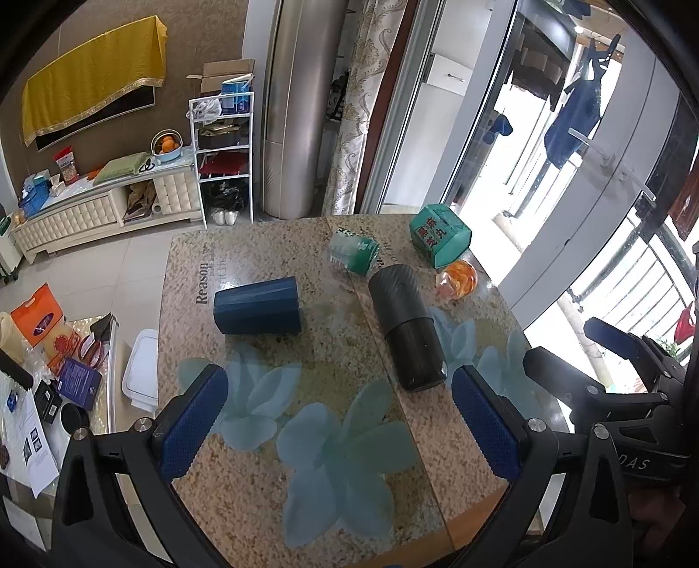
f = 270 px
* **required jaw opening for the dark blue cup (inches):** 3
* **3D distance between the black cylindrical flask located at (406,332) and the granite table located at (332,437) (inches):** 7
